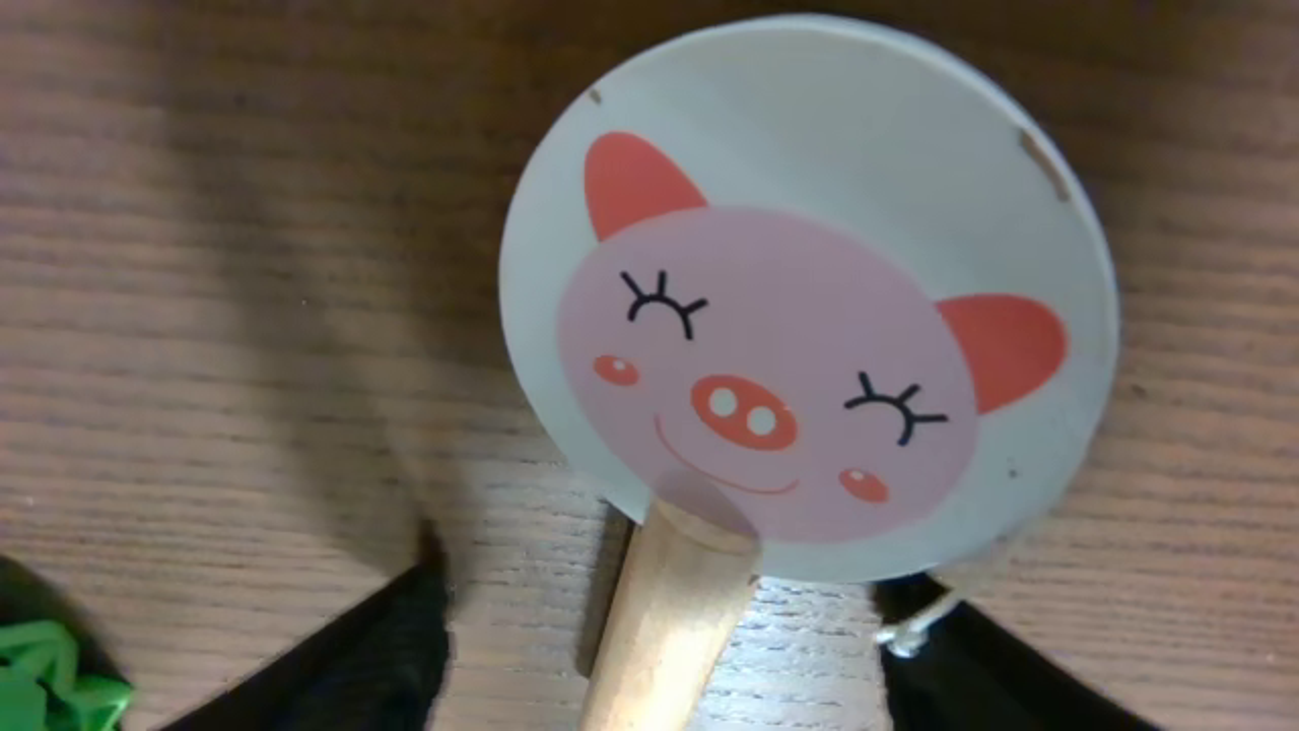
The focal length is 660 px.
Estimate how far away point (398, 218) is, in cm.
6.6
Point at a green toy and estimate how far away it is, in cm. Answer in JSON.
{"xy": [45, 681], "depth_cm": 9.7}
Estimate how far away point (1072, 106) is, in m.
0.06
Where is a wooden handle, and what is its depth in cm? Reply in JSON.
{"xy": [660, 630], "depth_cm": 7.1}
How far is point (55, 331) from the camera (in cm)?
7.3
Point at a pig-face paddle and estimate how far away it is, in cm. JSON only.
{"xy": [812, 305], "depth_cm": 5.0}
